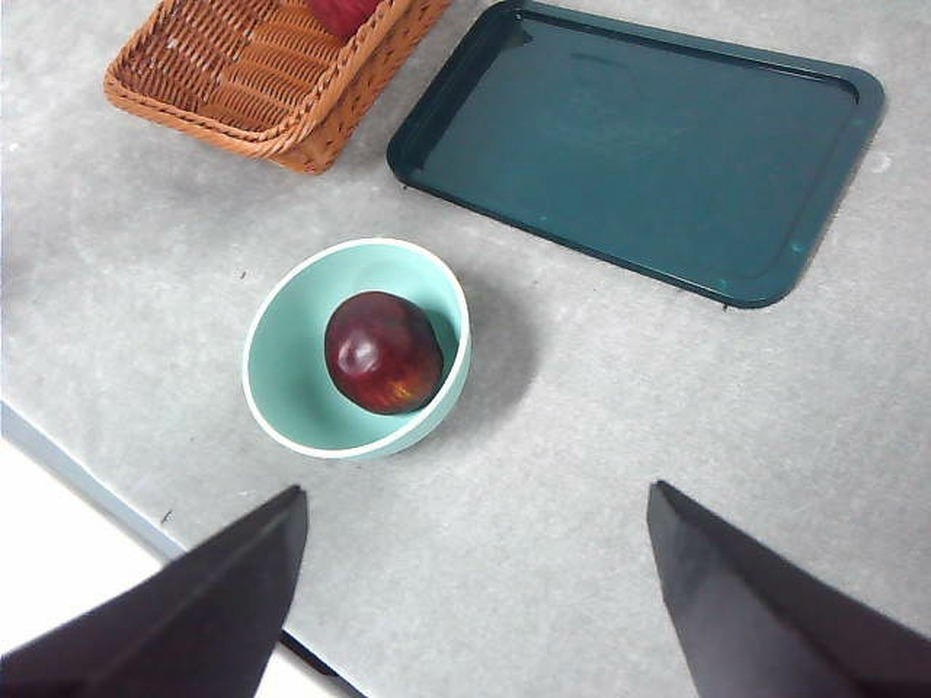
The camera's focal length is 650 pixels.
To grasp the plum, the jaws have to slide left.
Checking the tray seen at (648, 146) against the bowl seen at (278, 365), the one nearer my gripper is the bowl.
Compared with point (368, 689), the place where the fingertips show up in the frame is higher.
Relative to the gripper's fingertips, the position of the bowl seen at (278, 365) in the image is higher.
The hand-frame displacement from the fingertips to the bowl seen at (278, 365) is 107 mm to the left, 64 mm down and 220 mm forward.
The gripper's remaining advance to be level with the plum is 193 mm.
